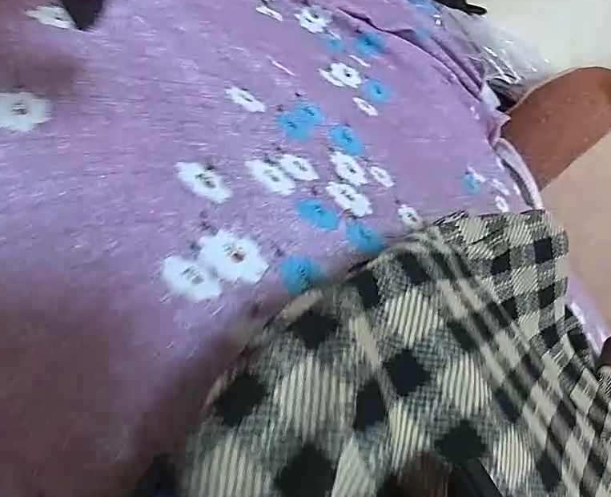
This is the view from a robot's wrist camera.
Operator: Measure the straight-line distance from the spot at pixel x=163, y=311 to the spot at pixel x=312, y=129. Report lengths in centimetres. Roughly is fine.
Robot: ~16 centimetres
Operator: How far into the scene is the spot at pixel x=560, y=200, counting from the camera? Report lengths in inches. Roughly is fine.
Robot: ~20 inches
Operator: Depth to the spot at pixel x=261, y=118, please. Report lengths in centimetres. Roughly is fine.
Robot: ~24 centimetres
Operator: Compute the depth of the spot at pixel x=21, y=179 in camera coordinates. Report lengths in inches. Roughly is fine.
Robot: ~5 inches
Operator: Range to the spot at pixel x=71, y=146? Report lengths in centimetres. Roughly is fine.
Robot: ~15 centimetres
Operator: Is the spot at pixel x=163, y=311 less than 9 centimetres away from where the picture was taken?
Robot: no
